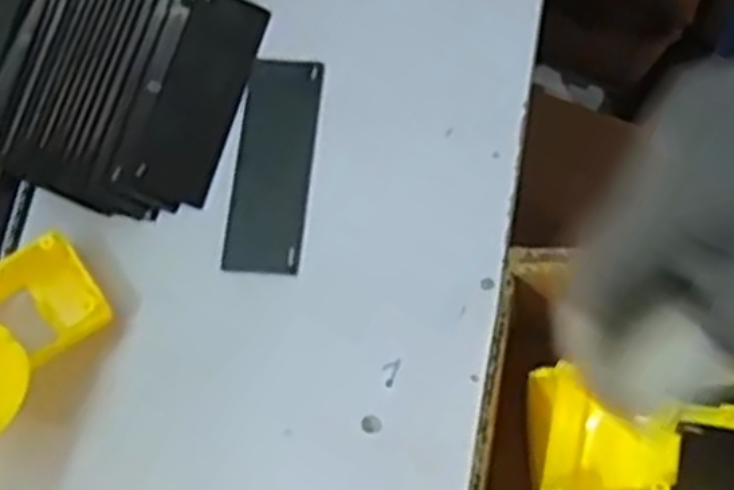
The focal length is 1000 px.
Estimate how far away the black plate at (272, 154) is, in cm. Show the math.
Endpoints: (289, 60), (259, 274)
Real span ≈ 8.8 cm
Span in pixels = √((289 - 259)² + (274 - 60)²) = 216 px
Distance from the camera = focal length × real span / span in pixels = 1000 × 8.8 / 216 = 40.7 cm
